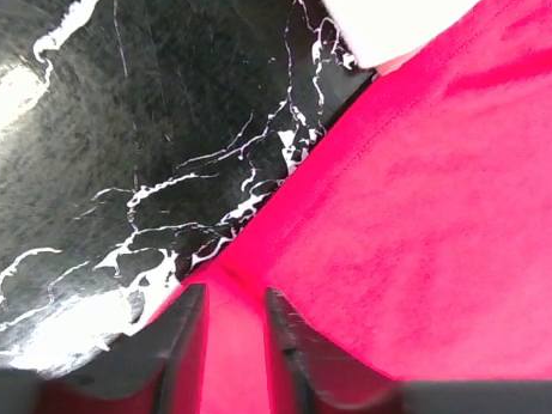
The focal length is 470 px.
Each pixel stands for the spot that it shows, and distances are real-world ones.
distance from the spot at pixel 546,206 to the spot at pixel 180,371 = 0.204 m
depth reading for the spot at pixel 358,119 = 0.186 m
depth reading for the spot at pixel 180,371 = 0.088 m
